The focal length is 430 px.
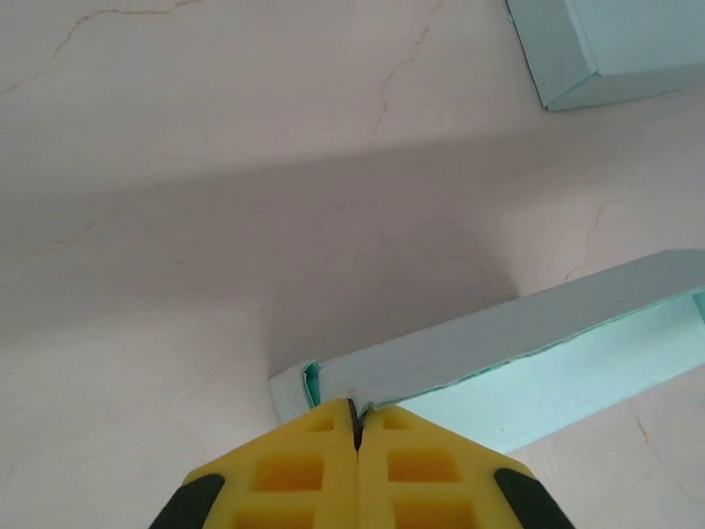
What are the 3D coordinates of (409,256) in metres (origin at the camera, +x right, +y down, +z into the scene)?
(0.031, -0.004, 0.242)

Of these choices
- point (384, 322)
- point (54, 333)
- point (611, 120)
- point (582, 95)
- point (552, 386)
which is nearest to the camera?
point (552, 386)

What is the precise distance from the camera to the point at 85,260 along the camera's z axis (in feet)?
0.63

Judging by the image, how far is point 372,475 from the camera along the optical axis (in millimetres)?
62

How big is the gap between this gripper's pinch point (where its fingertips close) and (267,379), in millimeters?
125

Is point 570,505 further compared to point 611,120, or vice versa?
point 611,120

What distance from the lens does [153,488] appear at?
0.614 ft

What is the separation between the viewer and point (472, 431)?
0.12 meters

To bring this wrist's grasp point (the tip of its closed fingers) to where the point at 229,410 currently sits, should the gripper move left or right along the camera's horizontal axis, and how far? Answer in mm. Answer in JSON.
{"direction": "left", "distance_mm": 59}

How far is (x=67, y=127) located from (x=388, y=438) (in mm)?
209

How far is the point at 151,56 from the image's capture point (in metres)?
0.22

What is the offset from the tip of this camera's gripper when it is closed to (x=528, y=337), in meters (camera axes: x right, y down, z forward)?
(0.046, -0.015, 0.024)

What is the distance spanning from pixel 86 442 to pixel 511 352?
0.18 meters

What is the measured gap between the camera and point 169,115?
0.21 m

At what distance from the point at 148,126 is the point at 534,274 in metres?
0.23

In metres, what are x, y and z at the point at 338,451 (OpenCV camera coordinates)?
(-0.002, 0.030, 0.070)

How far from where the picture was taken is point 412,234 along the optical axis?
24.5 centimetres

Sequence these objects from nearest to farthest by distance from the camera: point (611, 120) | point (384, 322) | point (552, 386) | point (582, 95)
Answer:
point (552, 386), point (384, 322), point (582, 95), point (611, 120)

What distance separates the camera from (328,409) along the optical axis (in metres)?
0.09

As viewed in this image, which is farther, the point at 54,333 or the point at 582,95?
the point at 582,95

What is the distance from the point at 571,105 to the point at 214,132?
23.1cm

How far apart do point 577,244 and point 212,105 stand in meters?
0.24

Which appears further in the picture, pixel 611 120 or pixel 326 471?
pixel 611 120

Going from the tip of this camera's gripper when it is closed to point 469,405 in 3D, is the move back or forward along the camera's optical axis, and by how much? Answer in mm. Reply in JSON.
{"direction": "forward", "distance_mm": 25}

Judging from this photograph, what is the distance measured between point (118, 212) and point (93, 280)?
3.3 cm

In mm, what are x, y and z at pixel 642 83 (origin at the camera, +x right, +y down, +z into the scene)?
(193, -120, 286)

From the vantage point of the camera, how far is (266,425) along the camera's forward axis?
0.21 m
